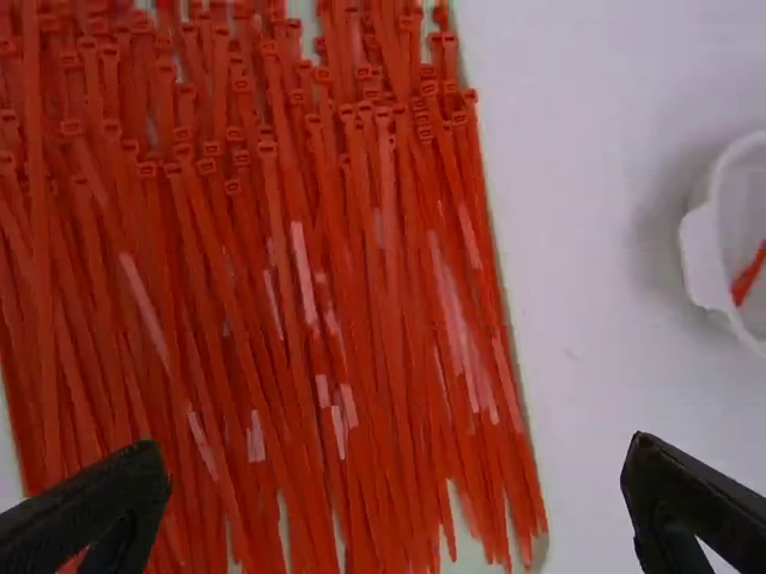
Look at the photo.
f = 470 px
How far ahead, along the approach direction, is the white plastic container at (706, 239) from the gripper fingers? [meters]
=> around 0.186 m
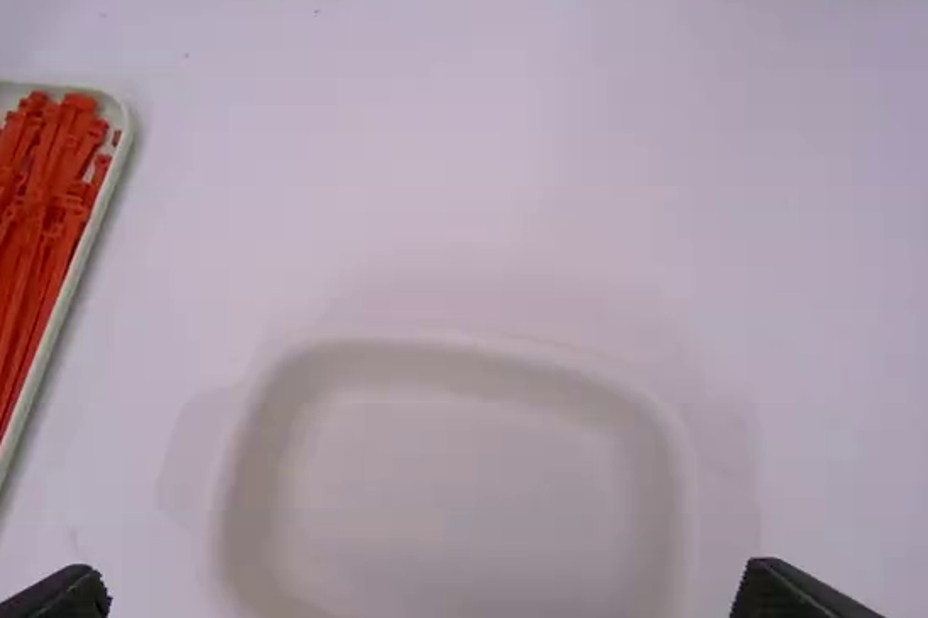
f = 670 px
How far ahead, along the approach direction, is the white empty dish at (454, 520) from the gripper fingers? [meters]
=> around 0.164 m
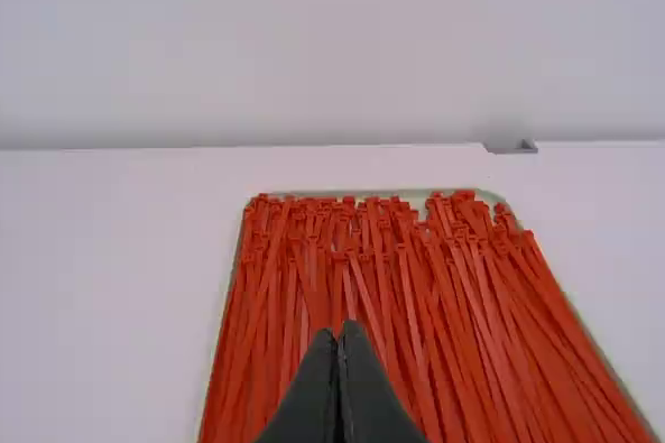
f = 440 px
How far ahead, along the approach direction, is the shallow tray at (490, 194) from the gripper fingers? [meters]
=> around 0.335 m
